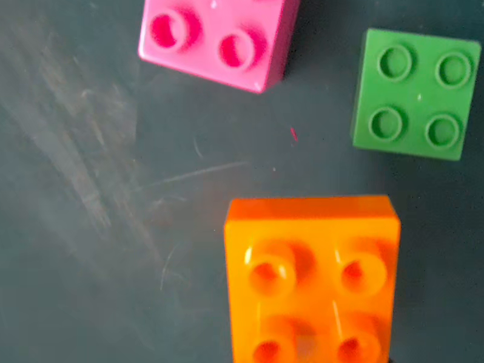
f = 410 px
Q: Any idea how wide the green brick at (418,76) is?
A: 32 millimetres
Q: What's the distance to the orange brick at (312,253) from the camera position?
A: 77 millimetres
